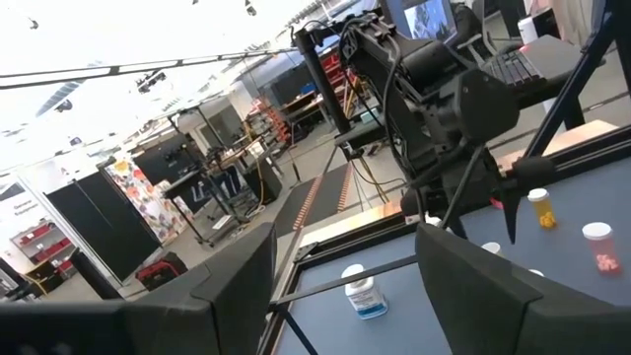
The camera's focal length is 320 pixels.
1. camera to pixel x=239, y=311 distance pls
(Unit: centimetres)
7.0 cm
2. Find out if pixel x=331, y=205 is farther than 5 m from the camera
No
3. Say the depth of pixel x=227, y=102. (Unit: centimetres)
453.6 cm
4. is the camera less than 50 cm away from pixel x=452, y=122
Yes
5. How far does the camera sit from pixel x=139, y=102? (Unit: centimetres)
434.1 cm
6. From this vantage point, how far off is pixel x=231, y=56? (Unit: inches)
178.1 in
